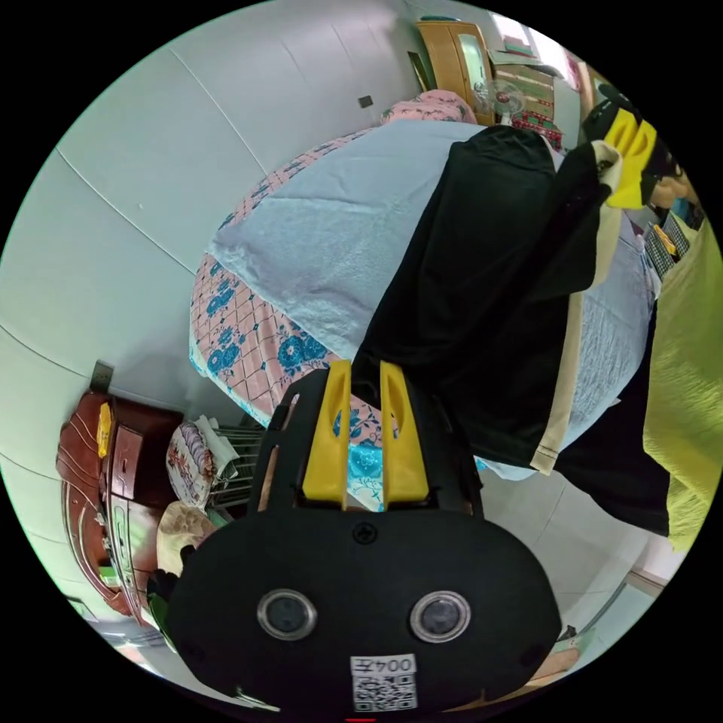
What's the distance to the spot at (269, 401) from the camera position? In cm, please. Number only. 34.4
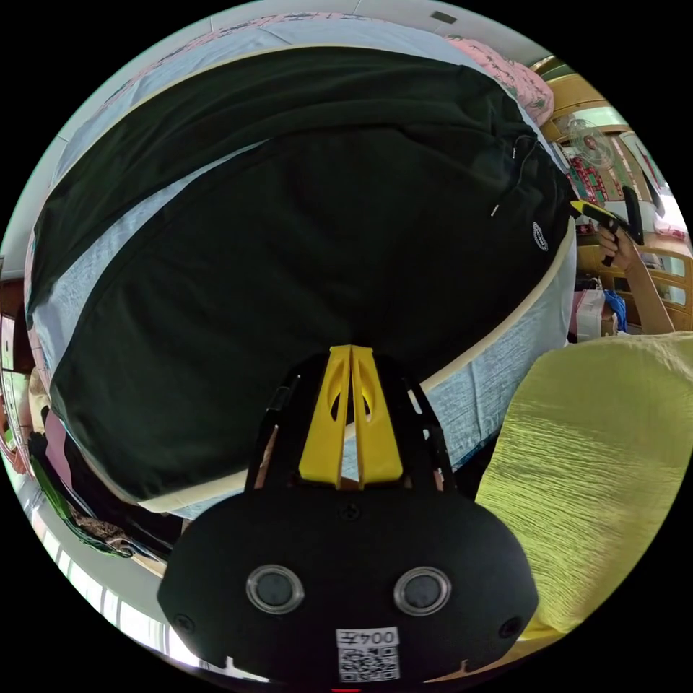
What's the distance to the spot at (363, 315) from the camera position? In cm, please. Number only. 22.2
